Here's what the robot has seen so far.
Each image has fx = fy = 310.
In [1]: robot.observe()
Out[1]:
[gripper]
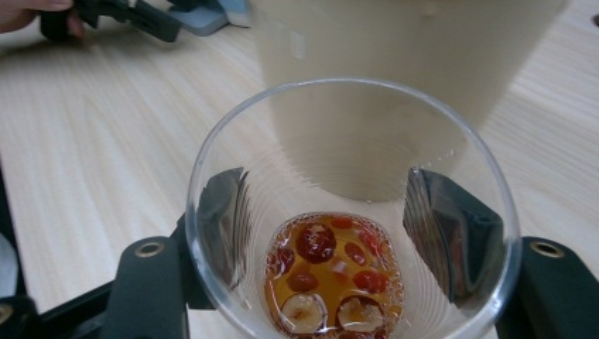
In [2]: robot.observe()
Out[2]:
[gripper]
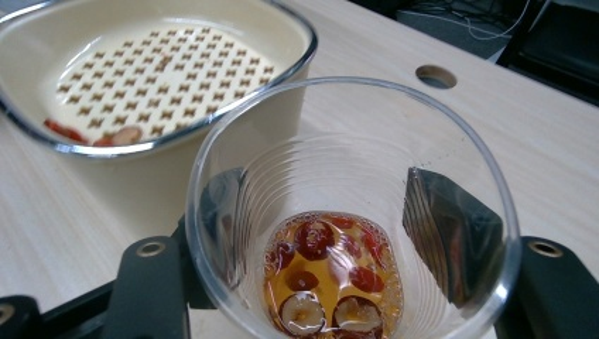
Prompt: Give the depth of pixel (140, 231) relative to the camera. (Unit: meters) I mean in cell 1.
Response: Approximately 0.181 meters

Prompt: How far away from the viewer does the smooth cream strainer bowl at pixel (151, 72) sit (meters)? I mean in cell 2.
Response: Approximately 0.177 meters

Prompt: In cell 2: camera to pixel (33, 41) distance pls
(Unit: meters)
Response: Approximately 0.163 meters

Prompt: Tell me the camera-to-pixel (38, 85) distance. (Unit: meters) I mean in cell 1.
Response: Approximately 0.274 meters

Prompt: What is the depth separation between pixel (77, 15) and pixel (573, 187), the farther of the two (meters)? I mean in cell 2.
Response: Approximately 0.096 meters

